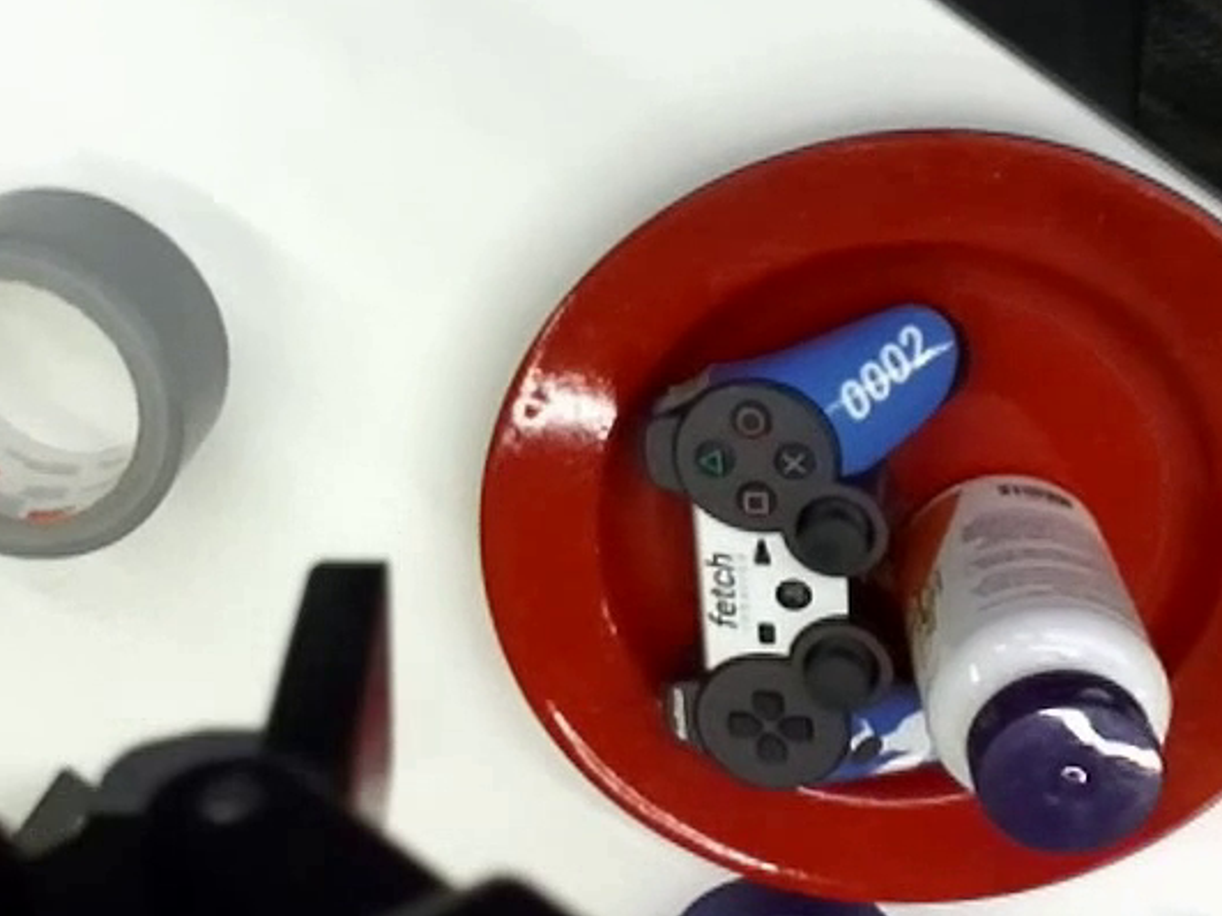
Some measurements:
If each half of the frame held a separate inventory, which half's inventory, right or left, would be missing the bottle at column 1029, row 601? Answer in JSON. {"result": "left"}
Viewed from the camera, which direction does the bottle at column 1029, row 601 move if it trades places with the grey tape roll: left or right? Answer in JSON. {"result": "left"}
